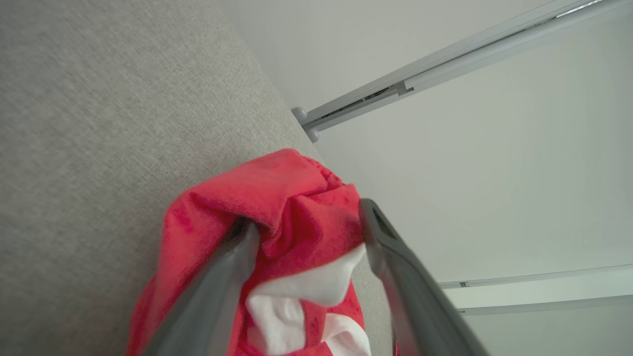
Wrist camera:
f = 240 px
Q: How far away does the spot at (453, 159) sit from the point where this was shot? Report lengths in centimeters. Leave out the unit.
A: 73.9
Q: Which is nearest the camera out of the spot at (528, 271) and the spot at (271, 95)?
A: spot at (271, 95)
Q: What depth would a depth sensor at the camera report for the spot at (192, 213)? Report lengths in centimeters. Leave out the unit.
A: 8.3
